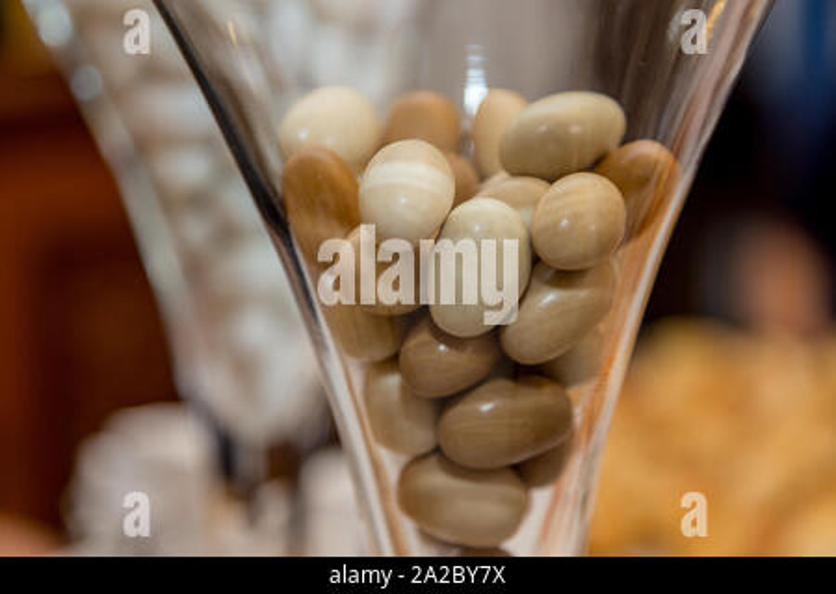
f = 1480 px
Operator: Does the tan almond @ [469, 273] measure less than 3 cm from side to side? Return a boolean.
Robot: true
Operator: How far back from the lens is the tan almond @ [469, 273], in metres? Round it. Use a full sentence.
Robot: In camera coordinates, the tan almond @ [469, 273] has a depth of 0.25 m.
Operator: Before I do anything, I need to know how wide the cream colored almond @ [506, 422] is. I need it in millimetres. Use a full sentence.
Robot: Edge to edge, the cream colored almond @ [506, 422] spans 15 mm.
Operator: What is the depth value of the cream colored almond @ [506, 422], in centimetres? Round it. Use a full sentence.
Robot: The range from the camera to the cream colored almond @ [506, 422] is 26 cm.
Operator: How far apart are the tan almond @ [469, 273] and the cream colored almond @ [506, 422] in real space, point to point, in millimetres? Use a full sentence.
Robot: Between the tan almond @ [469, 273] and the cream colored almond @ [506, 422], the distance is 29 mm.
